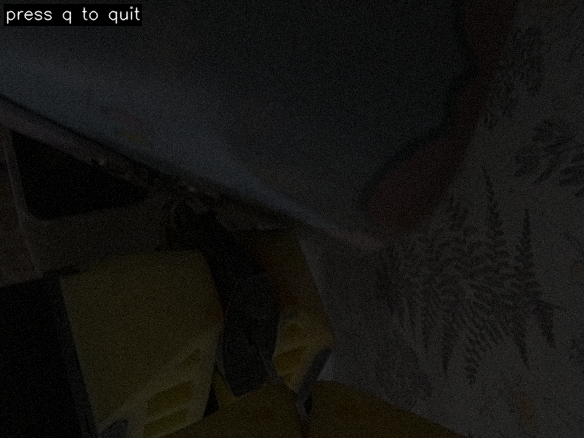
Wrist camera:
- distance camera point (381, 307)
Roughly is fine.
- 34 cm
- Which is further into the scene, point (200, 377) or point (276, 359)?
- point (276, 359)
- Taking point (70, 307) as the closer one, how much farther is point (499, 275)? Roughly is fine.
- 10 cm
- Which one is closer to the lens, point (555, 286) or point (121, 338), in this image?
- point (121, 338)
